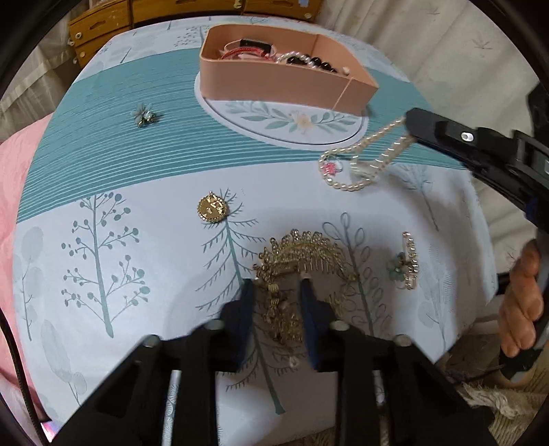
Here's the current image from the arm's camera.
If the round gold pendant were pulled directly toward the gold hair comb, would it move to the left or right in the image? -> right
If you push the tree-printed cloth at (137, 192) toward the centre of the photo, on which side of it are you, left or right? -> left
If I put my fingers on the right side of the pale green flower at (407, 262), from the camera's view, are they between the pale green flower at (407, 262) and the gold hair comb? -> no
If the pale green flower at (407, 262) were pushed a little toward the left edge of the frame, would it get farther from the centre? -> no
